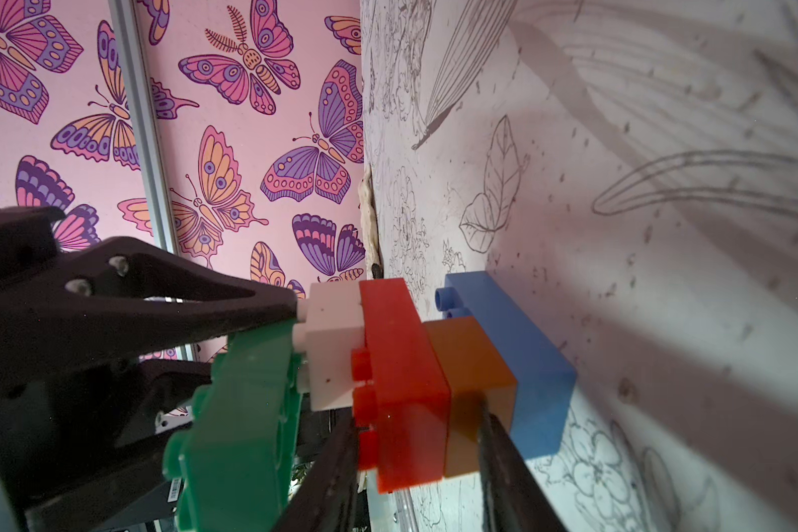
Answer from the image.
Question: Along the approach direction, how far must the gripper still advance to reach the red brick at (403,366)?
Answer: 1.0 centimetres

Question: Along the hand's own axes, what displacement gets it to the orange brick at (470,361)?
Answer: right by 1.5 centimetres; up by 1.4 centimetres; forward by 1.3 centimetres

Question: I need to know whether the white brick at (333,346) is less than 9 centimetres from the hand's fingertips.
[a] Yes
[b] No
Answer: [a] Yes

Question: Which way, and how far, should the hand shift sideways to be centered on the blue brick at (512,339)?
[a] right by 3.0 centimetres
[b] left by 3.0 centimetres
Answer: [a] right by 3.0 centimetres

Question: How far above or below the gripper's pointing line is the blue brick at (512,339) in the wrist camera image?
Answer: up by 1.2 centimetres

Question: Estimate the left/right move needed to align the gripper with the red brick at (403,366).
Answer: left by 0.5 centimetres

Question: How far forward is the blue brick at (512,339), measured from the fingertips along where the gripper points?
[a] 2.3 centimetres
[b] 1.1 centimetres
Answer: [a] 2.3 centimetres

